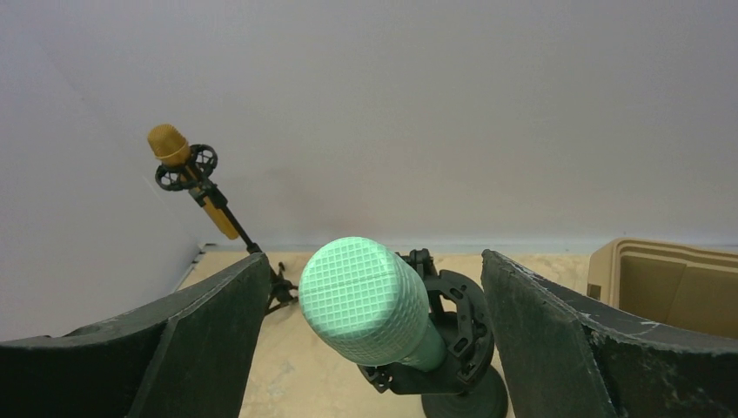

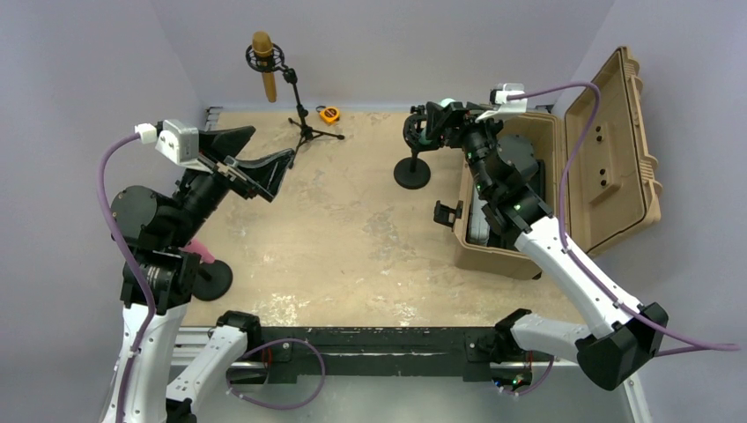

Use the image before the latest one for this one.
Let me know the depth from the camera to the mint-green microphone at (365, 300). 120 mm
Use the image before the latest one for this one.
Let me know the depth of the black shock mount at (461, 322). 262 mm
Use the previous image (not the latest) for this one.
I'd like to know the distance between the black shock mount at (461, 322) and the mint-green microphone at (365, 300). 162 mm
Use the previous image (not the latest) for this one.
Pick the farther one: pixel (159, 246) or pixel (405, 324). Pixel (159, 246)
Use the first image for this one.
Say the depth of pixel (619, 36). 416 mm
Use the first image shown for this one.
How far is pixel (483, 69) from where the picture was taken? 479 mm
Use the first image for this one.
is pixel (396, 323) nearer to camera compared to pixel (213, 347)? No
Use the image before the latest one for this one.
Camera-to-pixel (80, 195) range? 705 mm
